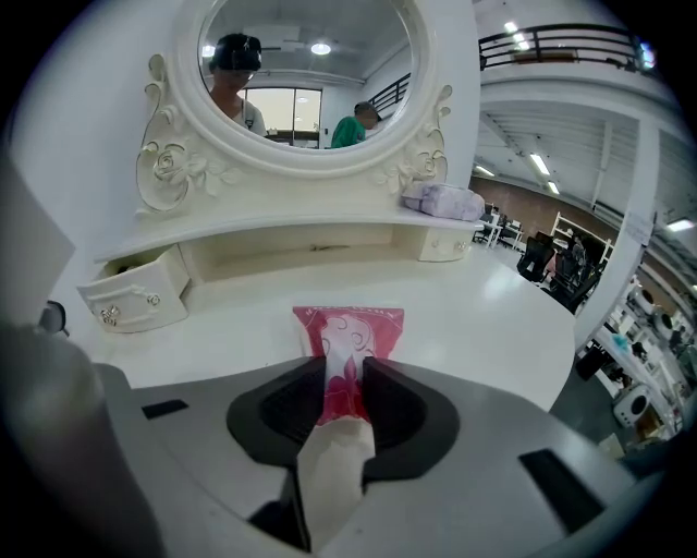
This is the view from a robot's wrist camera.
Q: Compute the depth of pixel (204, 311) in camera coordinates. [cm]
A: 16.1 cm
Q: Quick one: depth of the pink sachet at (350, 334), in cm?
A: 11.2 cm
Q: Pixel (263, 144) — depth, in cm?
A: 20.2 cm
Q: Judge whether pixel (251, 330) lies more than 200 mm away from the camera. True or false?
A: false
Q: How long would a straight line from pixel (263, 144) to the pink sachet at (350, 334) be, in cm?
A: 29.8 cm
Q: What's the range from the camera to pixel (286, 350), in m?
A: 0.135 m
